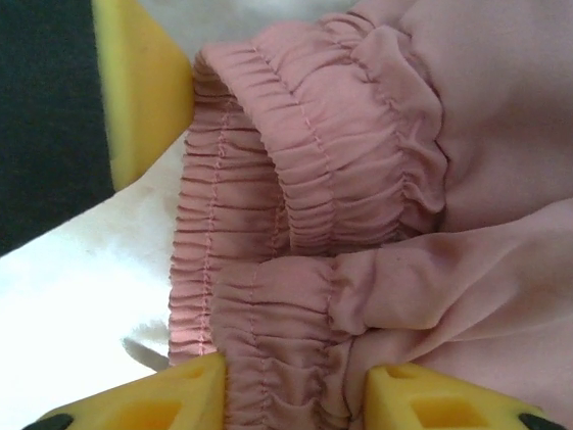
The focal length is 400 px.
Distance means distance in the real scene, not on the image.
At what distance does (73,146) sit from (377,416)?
70 mm

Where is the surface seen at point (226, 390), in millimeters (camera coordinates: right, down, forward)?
(-13, 38, 86)

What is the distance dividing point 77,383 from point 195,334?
0.05 metres

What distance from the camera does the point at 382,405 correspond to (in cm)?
7.0

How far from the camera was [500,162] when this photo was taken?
0.08 metres

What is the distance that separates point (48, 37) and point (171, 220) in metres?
0.07

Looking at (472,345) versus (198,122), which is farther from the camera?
(198,122)

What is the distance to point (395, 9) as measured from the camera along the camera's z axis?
0.10 metres

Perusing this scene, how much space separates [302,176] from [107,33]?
0.04 meters

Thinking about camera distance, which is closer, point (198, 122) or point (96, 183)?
point (96, 183)

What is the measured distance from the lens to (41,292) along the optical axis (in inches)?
4.70

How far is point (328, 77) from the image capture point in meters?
0.08

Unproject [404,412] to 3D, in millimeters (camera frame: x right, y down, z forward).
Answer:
(19, 32, 64)

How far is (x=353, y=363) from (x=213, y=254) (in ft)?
0.15

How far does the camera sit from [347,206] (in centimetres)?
8.3

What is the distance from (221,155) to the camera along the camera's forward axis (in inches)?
4.08

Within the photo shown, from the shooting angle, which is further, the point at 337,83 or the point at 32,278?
the point at 32,278

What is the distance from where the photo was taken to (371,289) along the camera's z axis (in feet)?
0.24

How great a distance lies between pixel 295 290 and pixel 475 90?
54 mm

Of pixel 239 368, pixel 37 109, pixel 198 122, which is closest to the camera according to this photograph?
pixel 37 109

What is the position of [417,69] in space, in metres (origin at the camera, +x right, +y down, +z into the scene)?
(0.028, -0.031, 0.087)

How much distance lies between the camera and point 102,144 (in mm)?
65

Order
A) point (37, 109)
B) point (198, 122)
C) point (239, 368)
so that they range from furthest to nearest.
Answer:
1. point (198, 122)
2. point (239, 368)
3. point (37, 109)
